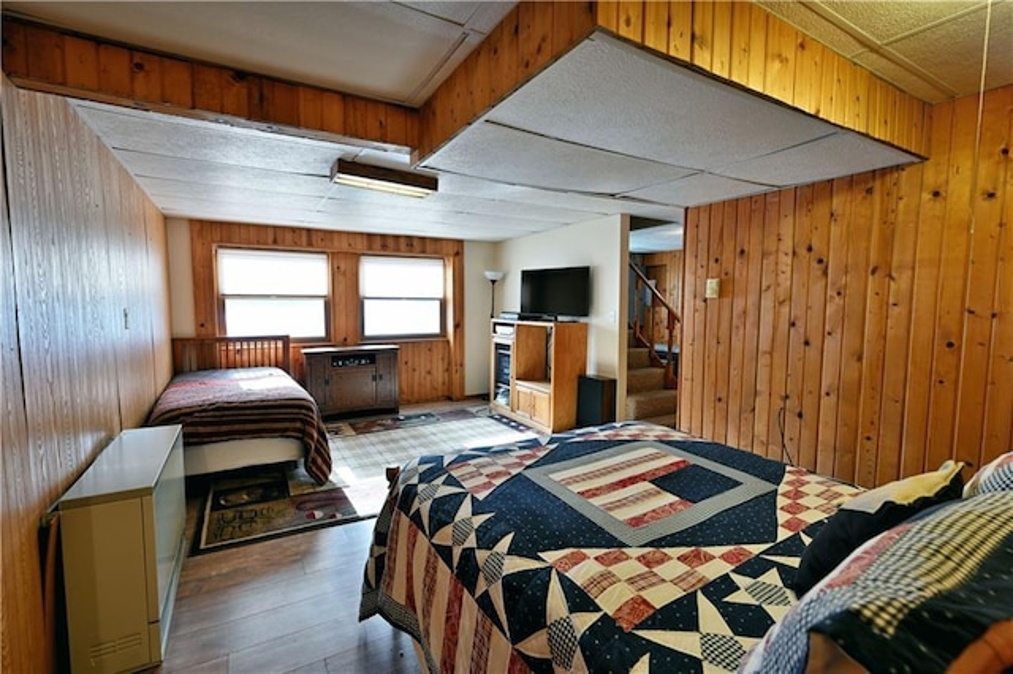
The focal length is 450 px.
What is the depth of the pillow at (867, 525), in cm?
96.8
